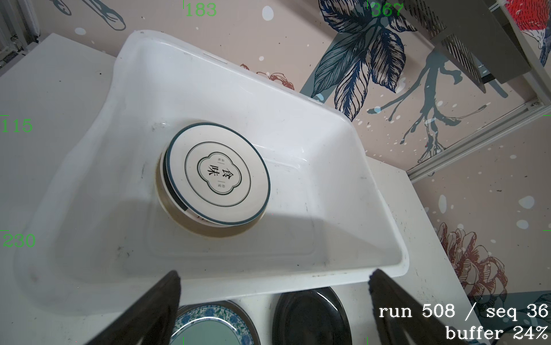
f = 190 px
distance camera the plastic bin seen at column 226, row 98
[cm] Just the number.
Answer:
35.6
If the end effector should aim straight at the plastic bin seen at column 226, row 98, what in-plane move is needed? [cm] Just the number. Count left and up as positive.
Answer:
8.3, 3.5
